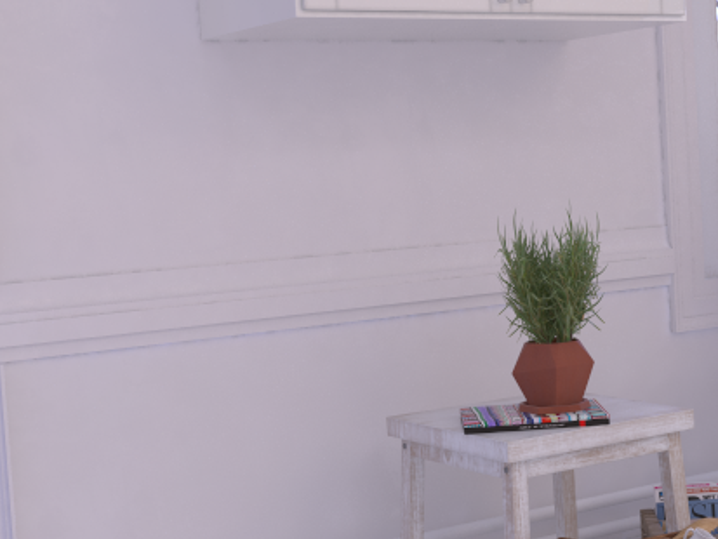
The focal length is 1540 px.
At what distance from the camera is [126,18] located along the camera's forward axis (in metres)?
2.77

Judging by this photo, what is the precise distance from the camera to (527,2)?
8.76 ft

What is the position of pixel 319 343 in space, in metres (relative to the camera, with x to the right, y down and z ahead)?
(-0.07, 0.14, 2.97)

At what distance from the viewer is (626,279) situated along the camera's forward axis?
130 inches

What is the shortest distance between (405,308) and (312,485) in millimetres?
388

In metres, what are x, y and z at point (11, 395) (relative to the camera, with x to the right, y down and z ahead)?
(-0.58, 0.21, 2.69)

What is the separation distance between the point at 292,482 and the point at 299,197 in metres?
0.54

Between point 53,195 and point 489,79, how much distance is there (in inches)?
36.5

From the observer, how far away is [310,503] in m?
2.97

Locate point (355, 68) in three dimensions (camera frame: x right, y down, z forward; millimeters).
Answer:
(-5, -387, 2989)

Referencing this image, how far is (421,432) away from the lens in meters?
2.72

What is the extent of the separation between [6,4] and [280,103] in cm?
52

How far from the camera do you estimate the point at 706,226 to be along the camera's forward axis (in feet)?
11.4

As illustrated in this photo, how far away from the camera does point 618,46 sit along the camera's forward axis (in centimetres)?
329

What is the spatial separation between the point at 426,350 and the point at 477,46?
0.62 m

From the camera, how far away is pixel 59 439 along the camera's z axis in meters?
2.73

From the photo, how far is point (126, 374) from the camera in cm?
279

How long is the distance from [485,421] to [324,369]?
0.48m
